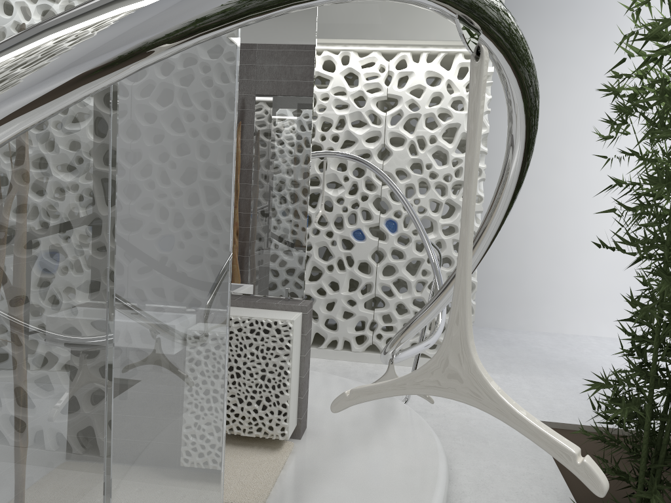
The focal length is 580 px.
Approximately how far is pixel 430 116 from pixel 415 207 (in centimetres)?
90

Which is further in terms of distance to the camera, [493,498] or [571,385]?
[571,385]

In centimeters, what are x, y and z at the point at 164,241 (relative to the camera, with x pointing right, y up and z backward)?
(-43, 3, -147)

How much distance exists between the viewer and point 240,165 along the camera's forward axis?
12.0 feet

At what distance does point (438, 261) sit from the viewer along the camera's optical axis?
15.3 ft

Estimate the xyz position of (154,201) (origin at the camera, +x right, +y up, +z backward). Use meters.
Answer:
(-0.44, 0.12, -1.40)

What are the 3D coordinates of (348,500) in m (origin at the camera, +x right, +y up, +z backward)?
(0.07, -1.26, -2.93)

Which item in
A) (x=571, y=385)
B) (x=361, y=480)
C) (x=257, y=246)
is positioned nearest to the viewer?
(x=361, y=480)

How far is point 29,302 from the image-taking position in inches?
50.0

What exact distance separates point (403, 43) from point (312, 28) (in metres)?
2.26

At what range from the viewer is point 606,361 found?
6522 mm

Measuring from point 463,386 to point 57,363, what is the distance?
0.92 meters

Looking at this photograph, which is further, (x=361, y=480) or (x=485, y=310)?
(x=485, y=310)

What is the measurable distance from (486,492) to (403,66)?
446 cm

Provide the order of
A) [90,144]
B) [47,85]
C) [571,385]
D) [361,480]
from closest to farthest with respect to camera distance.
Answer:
1. [47,85]
2. [90,144]
3. [361,480]
4. [571,385]

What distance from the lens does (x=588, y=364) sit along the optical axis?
6341mm

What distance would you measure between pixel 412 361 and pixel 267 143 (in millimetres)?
3123

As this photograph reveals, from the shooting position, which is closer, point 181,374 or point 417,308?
point 181,374

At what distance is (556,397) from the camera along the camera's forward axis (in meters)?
5.16

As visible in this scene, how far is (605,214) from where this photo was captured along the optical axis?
764 cm

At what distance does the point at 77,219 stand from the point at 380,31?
15.0 feet

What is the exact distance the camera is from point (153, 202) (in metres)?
1.39

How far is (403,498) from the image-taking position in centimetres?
298
